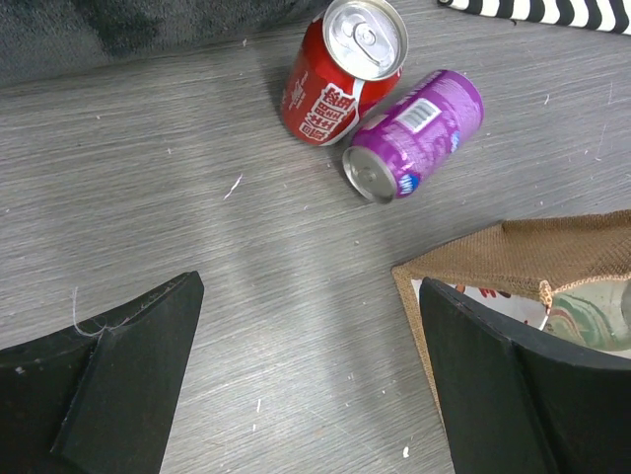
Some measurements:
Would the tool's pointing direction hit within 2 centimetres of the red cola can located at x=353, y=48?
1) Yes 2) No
2)
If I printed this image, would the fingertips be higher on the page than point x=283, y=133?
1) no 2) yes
1)
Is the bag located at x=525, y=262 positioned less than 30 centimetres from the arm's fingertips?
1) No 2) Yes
2)
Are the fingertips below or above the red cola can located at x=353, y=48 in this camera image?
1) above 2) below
2)
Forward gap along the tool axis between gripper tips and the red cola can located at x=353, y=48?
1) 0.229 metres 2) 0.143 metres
2)
